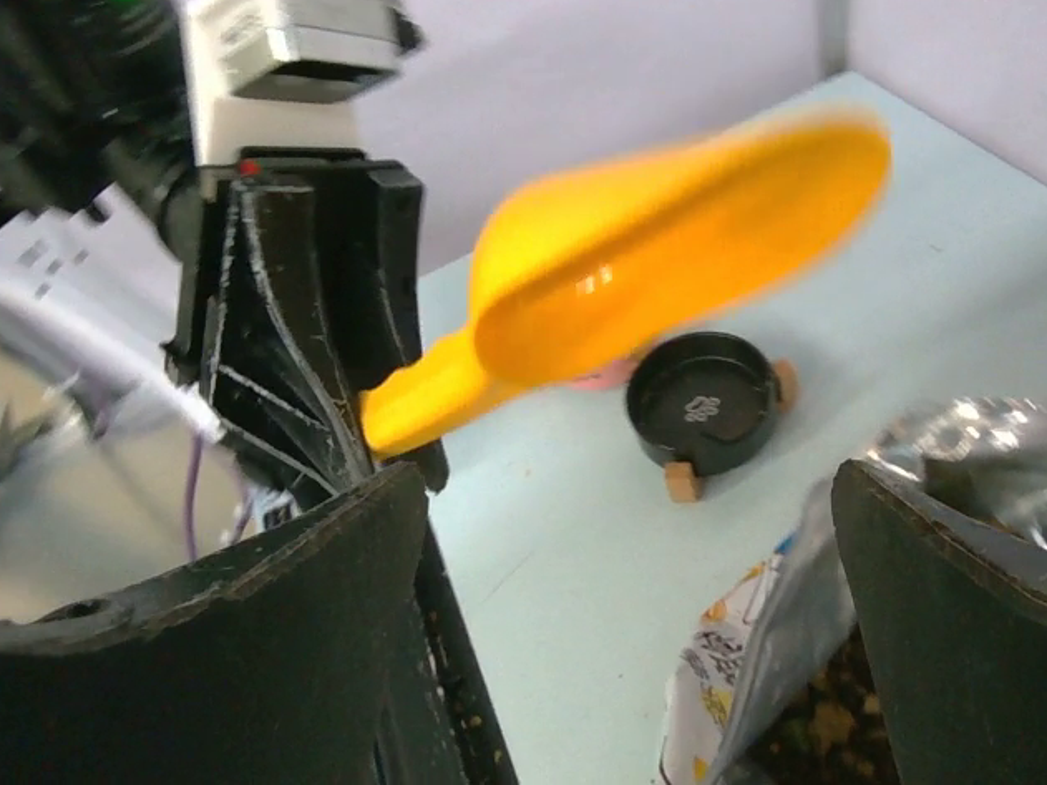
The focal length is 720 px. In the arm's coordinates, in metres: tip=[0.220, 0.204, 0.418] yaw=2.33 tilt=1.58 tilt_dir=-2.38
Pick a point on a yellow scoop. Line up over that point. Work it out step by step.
Yellow scoop: pixel (637, 241)
Going straight down, the gripper lands at: (713, 724)
Gap right in the image ≈ 0.005 m (measured parallel to the ground, though from here the point appears left of the landing spot)
Gap up in the image ≈ 0.052 m
Image right, in the arm's axes = (cos(yaw), sin(yaw)) = (cos(2.33), sin(2.33)) = (-0.688, 0.725)
Image up, in the arm's axes = (-sin(yaw), cos(yaw)) = (-0.725, -0.688)
Move = gap right · image right + gap up · image up = 0.005 · (-0.688, 0.725) + 0.052 · (-0.725, -0.688) = (-0.041, -0.032) m
Target = tip + move = (0.220, 0.204) + (-0.041, -0.032) = (0.179, 0.172) m
Distance to move = √((-0.041)² + (-0.032)²) = 0.052 m
Lined up before moving (within 0.02 m)? 0.052 ≥ 0.02, so no
